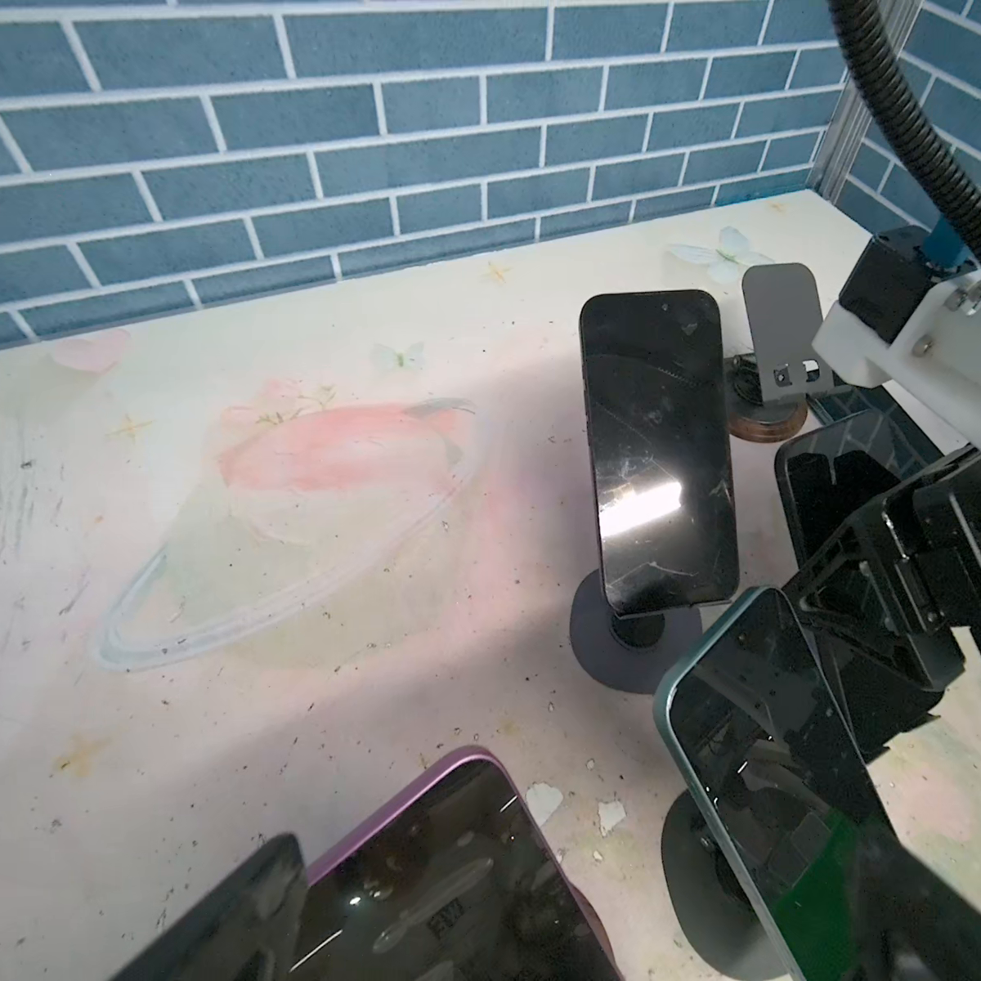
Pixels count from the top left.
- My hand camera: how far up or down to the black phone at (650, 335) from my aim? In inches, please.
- Up by 1.9 inches
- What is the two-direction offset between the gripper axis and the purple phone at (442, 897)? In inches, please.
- Left by 1.4 inches, down by 2.5 inches
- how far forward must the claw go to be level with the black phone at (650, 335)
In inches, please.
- 8.8 inches
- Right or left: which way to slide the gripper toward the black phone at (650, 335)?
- Right
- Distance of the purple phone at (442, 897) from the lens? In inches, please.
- 6.0 inches
